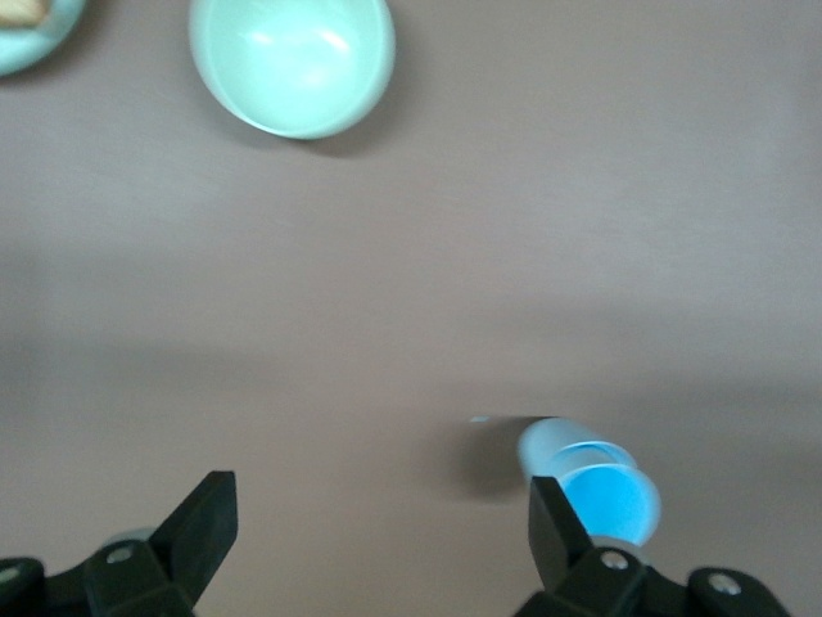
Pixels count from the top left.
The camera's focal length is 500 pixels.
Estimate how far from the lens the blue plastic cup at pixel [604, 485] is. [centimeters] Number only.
38.0

